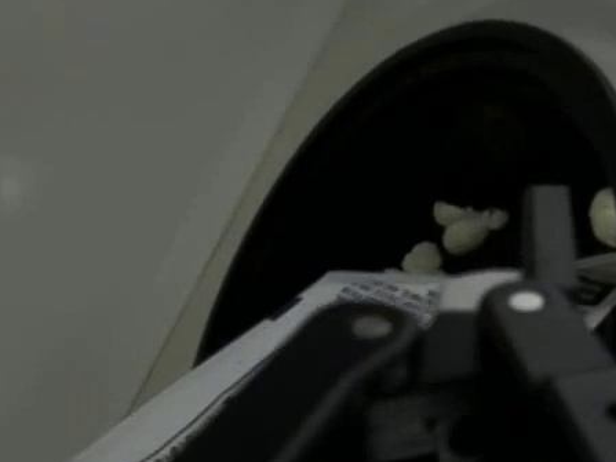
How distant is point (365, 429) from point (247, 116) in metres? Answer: ~0.360 meters.
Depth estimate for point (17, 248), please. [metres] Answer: ~0.453 meters.
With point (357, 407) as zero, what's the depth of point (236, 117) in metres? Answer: ~0.354 meters.
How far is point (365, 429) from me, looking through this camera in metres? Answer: ~0.113 meters.
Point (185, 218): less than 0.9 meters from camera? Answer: Yes.
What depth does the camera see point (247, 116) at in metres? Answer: ~0.464 meters.
